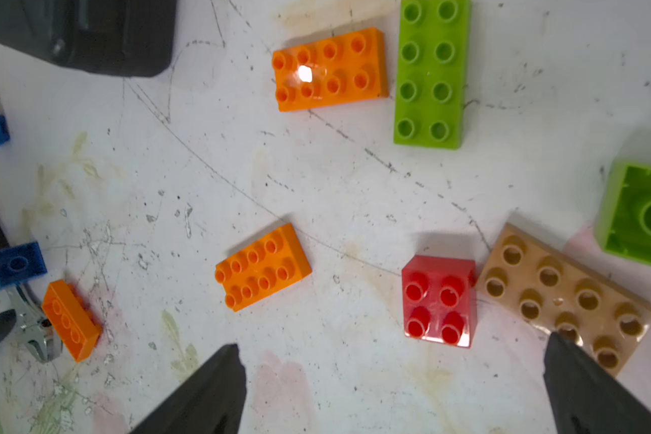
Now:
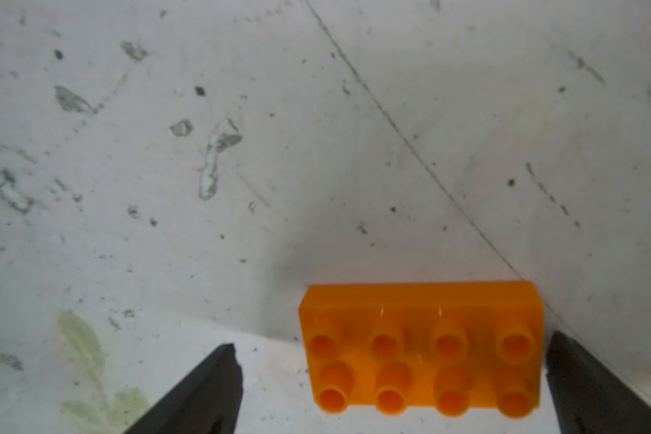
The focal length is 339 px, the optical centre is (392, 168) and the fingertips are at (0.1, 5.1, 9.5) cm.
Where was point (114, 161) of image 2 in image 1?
[163, 235]
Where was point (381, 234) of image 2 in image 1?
[239, 226]
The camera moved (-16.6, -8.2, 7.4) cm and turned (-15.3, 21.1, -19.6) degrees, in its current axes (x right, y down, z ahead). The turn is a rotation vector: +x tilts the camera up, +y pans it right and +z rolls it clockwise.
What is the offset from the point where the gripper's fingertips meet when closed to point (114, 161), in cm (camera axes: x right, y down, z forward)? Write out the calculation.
Match in image 1: (163, 235)
Lens distortion: small
Corrected for the turn = (163, 235) rotated by (15.3, -21.1, 19.6) degrees = (-98, 6)
Disparity in x = -98 − 114 = -212 px
Pixels from centre = -98 − 392 = -490 px
Depth = (focal length × move right − pixels from centre × move ahead) / disparity = (339 × (-16.6) − (-490) × 7.4) / (-212) = (-5627.4 − (-3626)) / (-212) = -2001.4 / (-212) = 9.4 cm
Right of the camera = (x − centre x) × depth / focal length = (114 − 392) × 9.4 / 339 = -7.7 cm
Down from the camera = (y − centre y) × depth / focal length = (161 − 168) × 9.4 / 339 = -0.2 cm
From the fingertips = (right, down, depth) − fingertips = (-7.7, -0.2, 9.4) − (0.1, 5.1, 9.5) = (-7.8, -5.3, -0.1) cm
Would closing now pinch that exact spot? no
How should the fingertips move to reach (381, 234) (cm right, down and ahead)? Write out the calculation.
Match in image 1: (239, 226)
Lens distortion: small
Corrected for the turn = (239, 226) rotated by (15.3, -21.1, 19.6) degrees = (49, 41)
Disparity in x = 49 − 381 = -332 px
Pixels from centre = 49 − 392 = -343 px
Depth = (focal length × move right − pixels from centre × move ahead) / disparity = (339 × (-16.6) − (-343) × 7.4) / (-332) = (-5627.4 − (-2538.2)) / (-332) = -3089.2 / (-332) = 9.3 cm
Right of the camera = (x − centre x) × depth / focal length = (381 − 392) × 9.3 / 339 = -0.3 cm
Down from the camera = (y − centre y) × depth / focal length = (234 − 168) × 9.3 / 339 = 1.8 cm
From the fingertips = (right, down, depth) − fingertips = (-0.3, 1.8, 9.3) − (0.1, 5.1, 9.5) = (-0.4, -3.3, -0.2) cm
Would closing now pinch that exact spot? no
